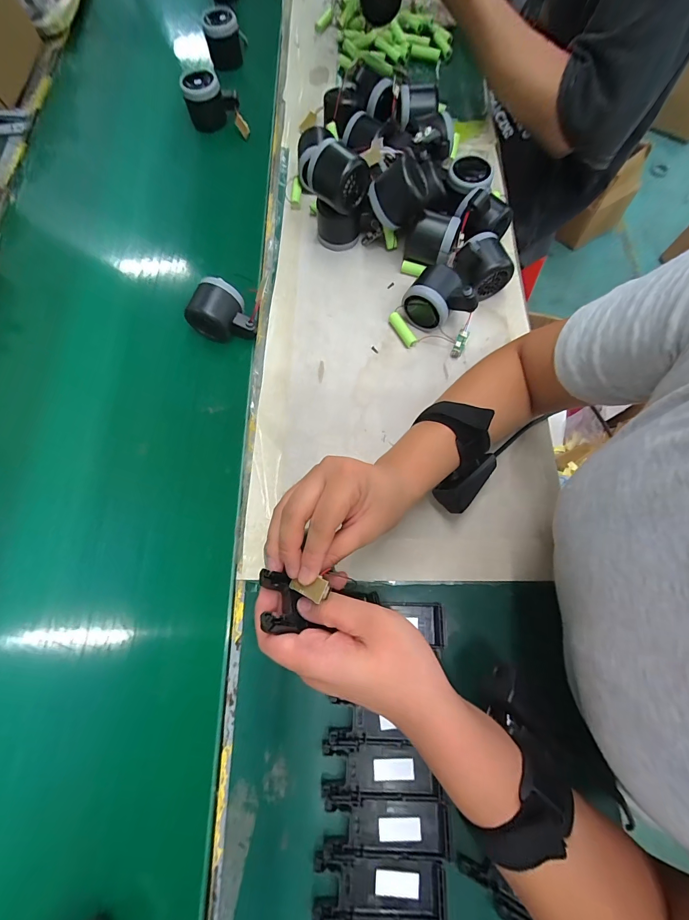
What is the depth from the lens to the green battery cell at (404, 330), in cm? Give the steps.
Edges: (390, 314), (413, 346)
Actual span parallel to the image plane: about 4.9 cm
Apparent span = sqrt((413 - 390)^2 + (346 - 314)^2) = 39 px
Focal length: about 370 px
Depth = focal length * actual span / apparent span = 370 * 4.9 / 39 = 46.5 cm
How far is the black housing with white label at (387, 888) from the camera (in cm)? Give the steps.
Edges: (314, 899), (445, 899)
Actual span parallel to the image plane: about 10.5 cm
Apparent span = 445 - 314 = 131 px
Depth = focal length * actual span / apparent span = 370 * 10.5 / 131 = 29.7 cm
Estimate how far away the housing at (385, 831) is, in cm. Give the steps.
Edges: (336, 842), (449, 850)
Actual span parallel to the image plane: about 9.4 cm
Apparent span = sqrt((449 - 336)^2 + (850 - 842)^2) = 113 px
Depth = focal length * actual span / apparent span = 370 * 9.4 / 113 = 30.8 cm
